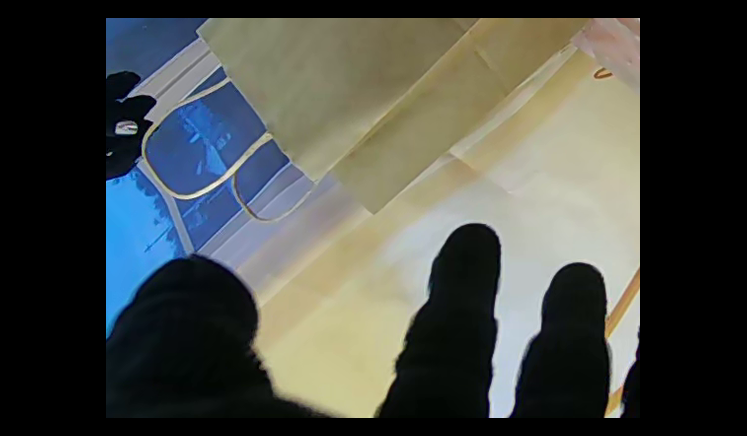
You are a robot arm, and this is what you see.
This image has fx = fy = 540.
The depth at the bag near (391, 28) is 0.433 metres.
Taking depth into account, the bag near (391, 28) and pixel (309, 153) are 0.116 metres apart.
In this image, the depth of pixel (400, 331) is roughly 0.591 metres.
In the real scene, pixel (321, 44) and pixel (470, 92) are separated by 0.126 metres, point to point.
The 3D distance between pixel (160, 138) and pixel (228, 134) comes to 0.101 metres.
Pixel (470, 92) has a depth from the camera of 0.453 metres.
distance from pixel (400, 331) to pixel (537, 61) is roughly 0.314 metres
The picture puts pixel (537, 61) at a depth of 0.462 metres.
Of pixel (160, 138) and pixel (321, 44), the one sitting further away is pixel (160, 138).
